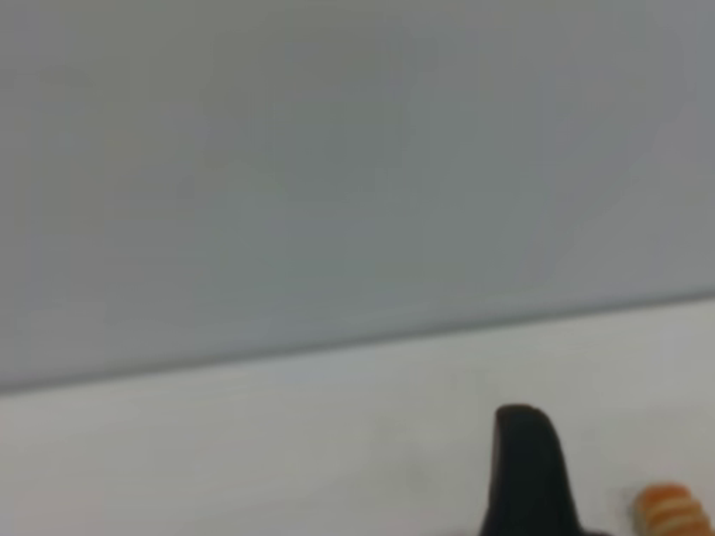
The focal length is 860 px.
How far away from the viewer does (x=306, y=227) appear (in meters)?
0.659

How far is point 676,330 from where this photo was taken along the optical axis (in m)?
0.901

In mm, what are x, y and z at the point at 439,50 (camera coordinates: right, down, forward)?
(53, -143, 564)

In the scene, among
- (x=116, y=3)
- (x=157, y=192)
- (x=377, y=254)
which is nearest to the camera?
(x=116, y=3)

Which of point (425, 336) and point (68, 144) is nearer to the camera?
point (68, 144)

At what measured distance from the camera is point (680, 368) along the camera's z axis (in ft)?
2.830

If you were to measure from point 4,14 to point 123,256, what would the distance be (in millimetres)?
205

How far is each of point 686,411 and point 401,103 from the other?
0.442 m

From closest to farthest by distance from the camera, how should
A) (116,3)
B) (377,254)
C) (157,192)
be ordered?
(116,3)
(157,192)
(377,254)

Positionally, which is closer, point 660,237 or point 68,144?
point 68,144

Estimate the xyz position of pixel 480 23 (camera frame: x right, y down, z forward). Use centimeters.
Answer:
(7.9, -15.8, 55.7)

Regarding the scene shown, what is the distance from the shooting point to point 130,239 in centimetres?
61.5

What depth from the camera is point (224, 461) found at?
0.699 meters

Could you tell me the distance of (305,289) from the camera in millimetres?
719

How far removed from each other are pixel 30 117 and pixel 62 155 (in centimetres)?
3.5

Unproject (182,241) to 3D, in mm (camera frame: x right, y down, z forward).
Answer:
(-127, -19, 632)

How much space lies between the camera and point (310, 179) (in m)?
0.622

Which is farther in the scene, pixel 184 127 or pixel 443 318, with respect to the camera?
pixel 443 318

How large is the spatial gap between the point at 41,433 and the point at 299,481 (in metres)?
0.205

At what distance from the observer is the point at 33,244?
1.948 ft

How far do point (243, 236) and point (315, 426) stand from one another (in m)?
0.190

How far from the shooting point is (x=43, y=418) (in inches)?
27.47

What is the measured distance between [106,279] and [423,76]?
0.273 metres
